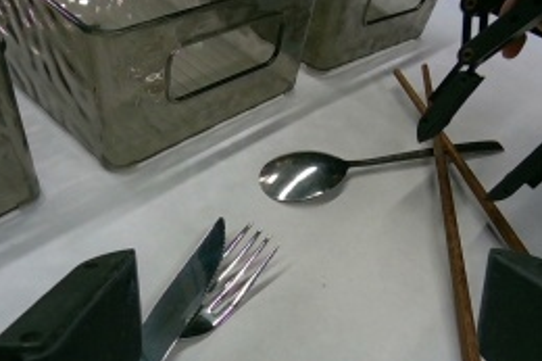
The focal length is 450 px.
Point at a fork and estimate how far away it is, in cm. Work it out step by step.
Pixel: (242, 266)
Opposite edges: (212, 277), (243, 299)
Apparent size = √((243 − 212)² + (299 − 277)²) = 38 px
True size ≈ 1.7 cm
Distance = focal length × true size / apparent size = 450 × 1.7 / 38 = 20.1 cm
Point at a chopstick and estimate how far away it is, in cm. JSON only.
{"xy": [509, 236], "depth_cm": 24.9}
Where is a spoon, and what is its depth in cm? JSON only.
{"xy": [301, 174], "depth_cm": 25.7}
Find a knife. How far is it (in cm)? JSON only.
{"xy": [176, 309], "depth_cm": 18.2}
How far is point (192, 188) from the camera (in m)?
0.238
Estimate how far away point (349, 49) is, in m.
0.334
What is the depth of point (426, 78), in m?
0.331
